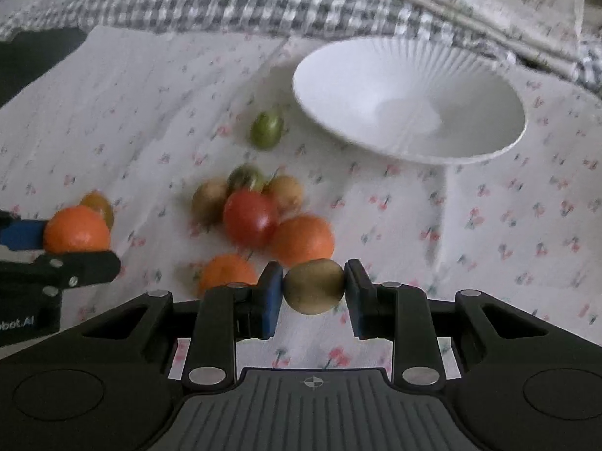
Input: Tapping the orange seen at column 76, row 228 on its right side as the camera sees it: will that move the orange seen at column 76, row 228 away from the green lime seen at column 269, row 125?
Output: yes
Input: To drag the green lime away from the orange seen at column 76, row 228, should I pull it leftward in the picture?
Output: no
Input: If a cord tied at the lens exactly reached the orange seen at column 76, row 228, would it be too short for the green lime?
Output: yes
